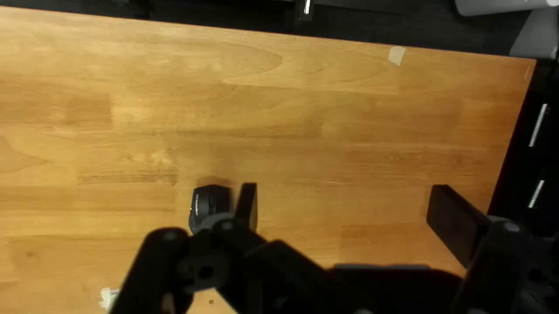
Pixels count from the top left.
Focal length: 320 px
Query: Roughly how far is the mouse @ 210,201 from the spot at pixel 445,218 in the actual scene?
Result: 374 millimetres.
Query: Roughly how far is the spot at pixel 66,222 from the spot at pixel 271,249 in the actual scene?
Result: 488 millimetres.
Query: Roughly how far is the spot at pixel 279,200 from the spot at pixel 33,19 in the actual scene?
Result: 397 millimetres.
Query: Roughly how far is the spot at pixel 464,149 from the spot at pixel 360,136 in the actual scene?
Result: 200 millimetres.
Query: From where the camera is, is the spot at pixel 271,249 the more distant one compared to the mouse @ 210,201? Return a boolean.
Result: False
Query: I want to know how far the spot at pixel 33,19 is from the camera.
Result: 379 millimetres.
